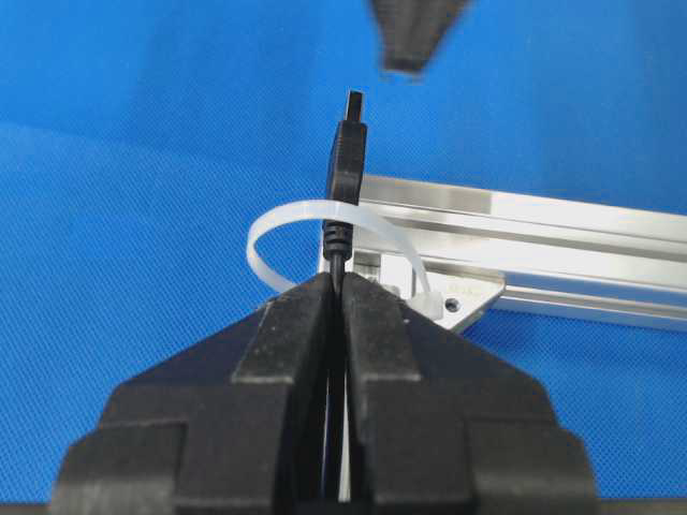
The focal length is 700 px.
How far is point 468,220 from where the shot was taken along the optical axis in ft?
0.70

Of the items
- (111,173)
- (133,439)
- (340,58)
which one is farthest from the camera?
(340,58)

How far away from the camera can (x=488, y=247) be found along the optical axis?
20.8cm

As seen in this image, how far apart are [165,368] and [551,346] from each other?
168 mm

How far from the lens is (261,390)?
7.9 cm

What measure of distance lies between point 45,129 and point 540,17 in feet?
0.68

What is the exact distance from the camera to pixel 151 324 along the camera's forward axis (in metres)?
0.22

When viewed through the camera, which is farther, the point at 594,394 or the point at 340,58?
the point at 340,58

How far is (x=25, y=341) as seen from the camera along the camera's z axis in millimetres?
213

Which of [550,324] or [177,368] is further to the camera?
[550,324]

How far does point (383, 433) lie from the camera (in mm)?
72

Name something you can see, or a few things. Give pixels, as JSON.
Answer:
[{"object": "wire", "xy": [346, 173]}]

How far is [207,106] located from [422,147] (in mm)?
82

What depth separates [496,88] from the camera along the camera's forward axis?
0.28 m

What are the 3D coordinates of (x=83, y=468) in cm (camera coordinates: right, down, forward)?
(-2.4, 1.9, 6.7)

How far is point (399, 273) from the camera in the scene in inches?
7.94

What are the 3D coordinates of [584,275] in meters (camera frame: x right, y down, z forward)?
(0.073, 0.002, 0.207)

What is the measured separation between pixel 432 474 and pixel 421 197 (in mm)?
154
